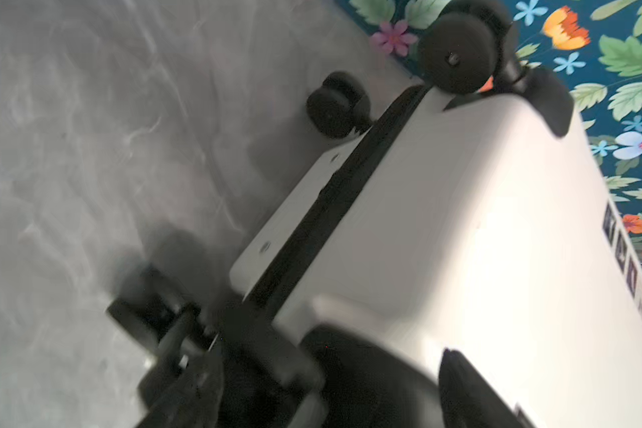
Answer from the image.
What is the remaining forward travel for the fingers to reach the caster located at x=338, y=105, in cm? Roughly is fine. roughly 29 cm
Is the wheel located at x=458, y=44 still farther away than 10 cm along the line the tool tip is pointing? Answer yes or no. yes
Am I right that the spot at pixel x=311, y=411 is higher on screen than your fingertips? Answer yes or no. no
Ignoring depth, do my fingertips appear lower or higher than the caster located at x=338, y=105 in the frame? lower
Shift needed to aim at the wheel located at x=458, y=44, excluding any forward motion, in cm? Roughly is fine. right by 8 cm and up by 6 cm
